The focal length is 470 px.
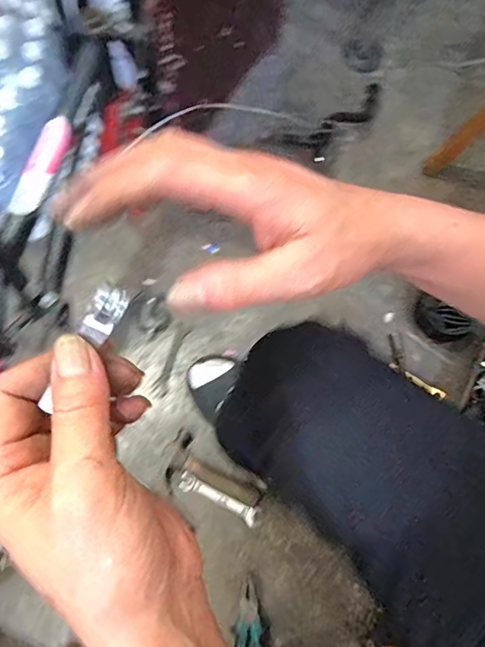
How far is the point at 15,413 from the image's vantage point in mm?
207

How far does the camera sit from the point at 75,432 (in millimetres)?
187

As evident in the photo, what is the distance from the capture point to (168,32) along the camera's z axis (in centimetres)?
69.8

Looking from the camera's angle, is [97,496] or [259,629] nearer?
[97,496]

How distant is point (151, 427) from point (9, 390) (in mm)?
658

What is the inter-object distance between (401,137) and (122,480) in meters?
1.241

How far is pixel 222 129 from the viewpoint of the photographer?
1.059 metres

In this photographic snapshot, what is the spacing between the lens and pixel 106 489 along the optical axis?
0.180 meters

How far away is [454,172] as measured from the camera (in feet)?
3.471

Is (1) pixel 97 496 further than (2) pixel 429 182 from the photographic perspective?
No

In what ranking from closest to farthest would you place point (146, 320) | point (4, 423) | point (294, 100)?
point (4, 423), point (146, 320), point (294, 100)

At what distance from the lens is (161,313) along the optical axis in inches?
35.43

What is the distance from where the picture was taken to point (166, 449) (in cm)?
81.9

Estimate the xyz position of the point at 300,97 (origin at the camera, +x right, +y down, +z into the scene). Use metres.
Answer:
(0.143, -0.563, 1.176)

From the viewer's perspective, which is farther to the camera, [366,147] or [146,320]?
[366,147]

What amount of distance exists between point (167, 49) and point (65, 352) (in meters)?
0.685

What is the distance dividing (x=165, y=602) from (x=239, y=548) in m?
0.614

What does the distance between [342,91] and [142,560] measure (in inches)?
46.52

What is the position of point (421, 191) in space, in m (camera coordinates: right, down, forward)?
(0.406, -0.300, 1.072)

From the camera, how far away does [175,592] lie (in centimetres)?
20.1

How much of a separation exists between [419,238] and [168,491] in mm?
656

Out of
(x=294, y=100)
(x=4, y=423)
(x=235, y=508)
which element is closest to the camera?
(x=4, y=423)

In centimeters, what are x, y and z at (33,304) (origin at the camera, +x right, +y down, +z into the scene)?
(-31.7, -2.9, 71.5)
